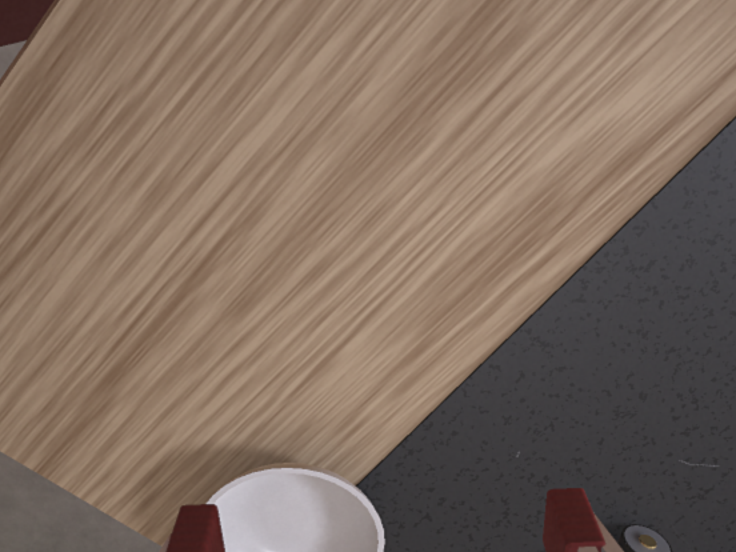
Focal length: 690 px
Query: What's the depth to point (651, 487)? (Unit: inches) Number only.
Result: 14.0
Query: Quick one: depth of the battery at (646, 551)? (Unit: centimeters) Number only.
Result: 34.8
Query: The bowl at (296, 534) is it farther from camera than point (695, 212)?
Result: yes
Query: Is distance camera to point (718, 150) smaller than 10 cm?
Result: no
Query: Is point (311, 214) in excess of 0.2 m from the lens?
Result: yes
